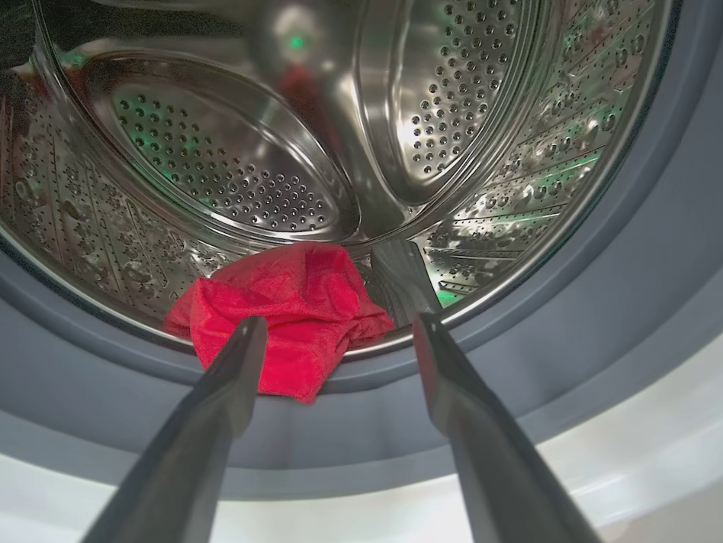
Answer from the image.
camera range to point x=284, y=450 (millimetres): 194
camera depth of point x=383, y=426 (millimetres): 197
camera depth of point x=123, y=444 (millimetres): 167
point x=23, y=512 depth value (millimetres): 134
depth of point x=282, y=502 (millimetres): 174
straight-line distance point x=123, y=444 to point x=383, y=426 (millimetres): 126
